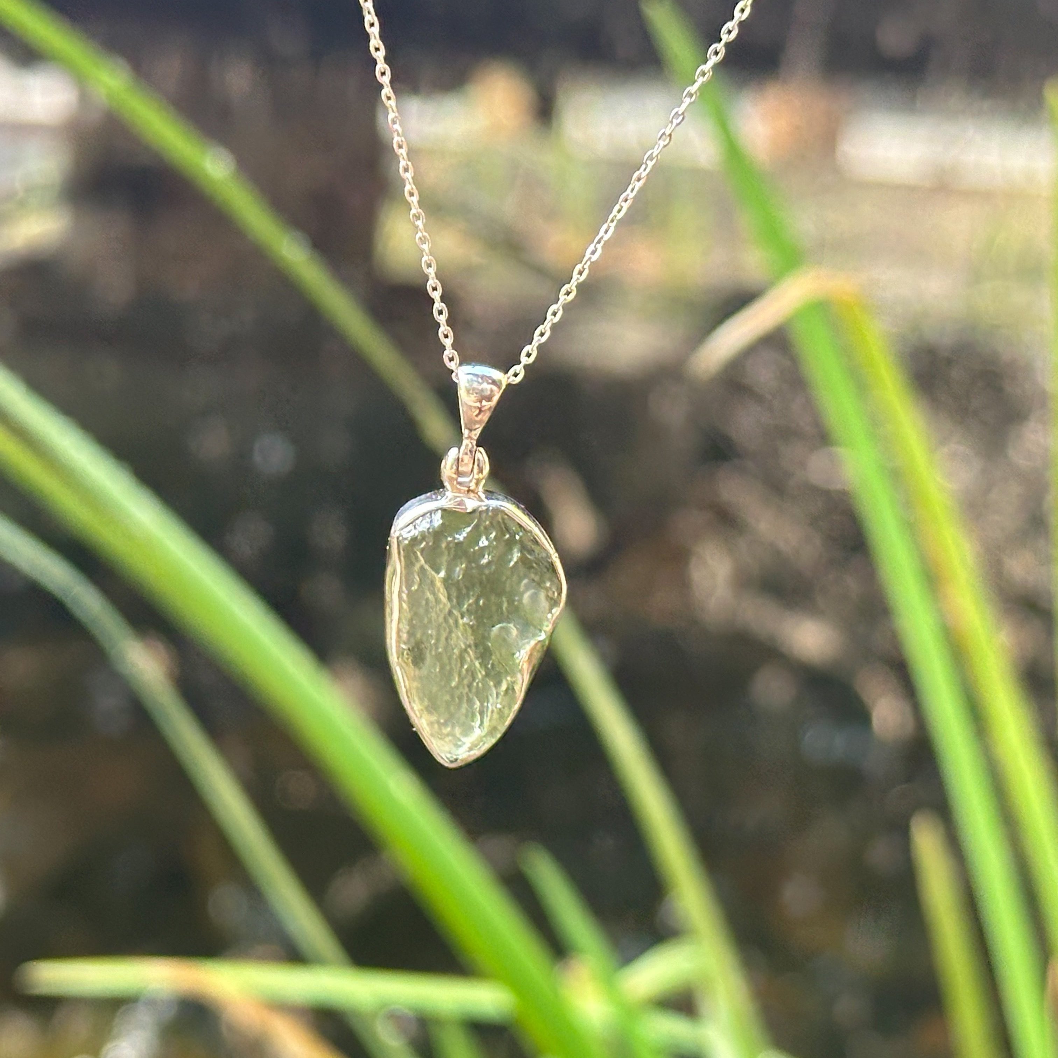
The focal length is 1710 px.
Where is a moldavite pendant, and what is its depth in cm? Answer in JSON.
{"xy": [469, 596], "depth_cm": 12.0}
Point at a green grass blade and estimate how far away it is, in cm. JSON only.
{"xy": [279, 987], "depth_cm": 15.5}
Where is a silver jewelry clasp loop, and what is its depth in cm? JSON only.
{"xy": [472, 422], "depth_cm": 11.8}
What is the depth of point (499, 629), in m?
0.120
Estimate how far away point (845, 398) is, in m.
0.136
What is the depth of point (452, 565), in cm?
11.9
